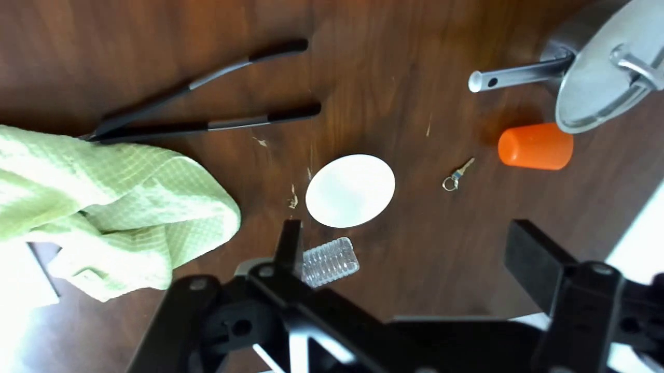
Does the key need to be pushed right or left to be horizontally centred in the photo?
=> left
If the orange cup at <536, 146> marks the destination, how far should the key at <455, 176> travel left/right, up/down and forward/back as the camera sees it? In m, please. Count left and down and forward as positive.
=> -0.098, -0.043, -0.075
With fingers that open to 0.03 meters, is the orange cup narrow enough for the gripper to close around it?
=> no
